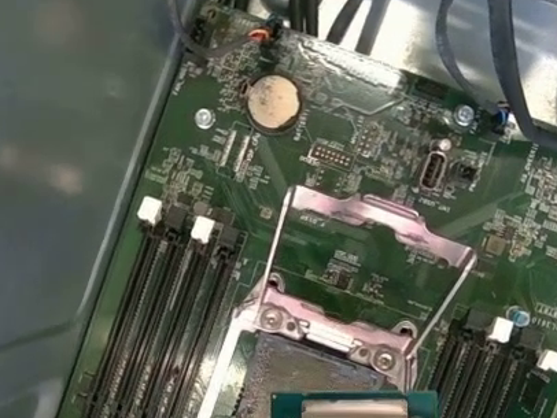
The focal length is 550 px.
Quick one: depth of the spot at pixel column 297, row 7?
Answer: 23.1 cm
What distance separates the open socket located at column 303, row 374 from the camera?
Answer: 20.8 cm
If you stretched a string from the spot at pixel column 270, row 145 straight to the open socket located at column 303, row 374, how long would it be?
Answer: 9.1 cm
Say the depth of the spot at pixel column 323, row 71.
Answer: 21.9 cm
Give the depth of the spot at pixel column 95, row 409 relative to the camera.
Answer: 21.6 cm
Has the spot at pixel column 115, row 152 got more than 10 cm of space between it and the camera? (yes/no)
Answer: yes
